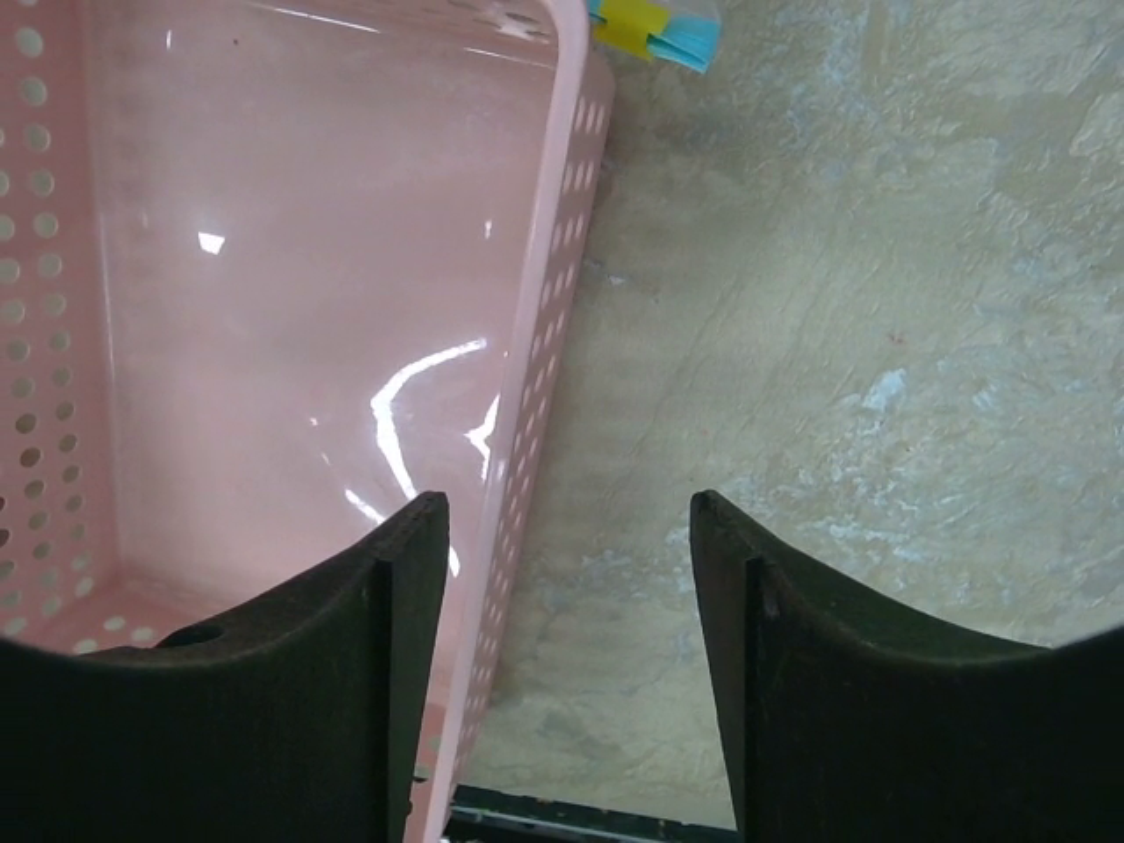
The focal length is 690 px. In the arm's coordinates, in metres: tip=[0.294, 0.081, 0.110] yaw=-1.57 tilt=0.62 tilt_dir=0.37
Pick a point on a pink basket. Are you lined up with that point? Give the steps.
Pink basket: at (294, 223)
Spot straight below the gripper: (643, 387)
Error right in the picture ≈ -0.129 m
Error up in the picture ≈ 0.056 m
Picture right, in the arm's axes = (cos(yaw), sin(yaw)) = (cos(-1.57), sin(-1.57)) = (0.001, -1.000)
Picture up, in the arm's axes = (-sin(yaw), cos(yaw)) = (1.000, 0.001)
Move = error right × picture right + error up × picture up = -0.129 × (0.001, -1.000) + 0.056 × (1.000, 0.001) = (0.056, 0.129) m
Goal = tip + move = (0.294, 0.081) + (0.056, 0.129) = (0.350, 0.210) m
Length of the move = √(0.056² + 0.129²) = 0.141 m
Lined up (within 0.02 m)? 0.141 ≥ 0.02, so no
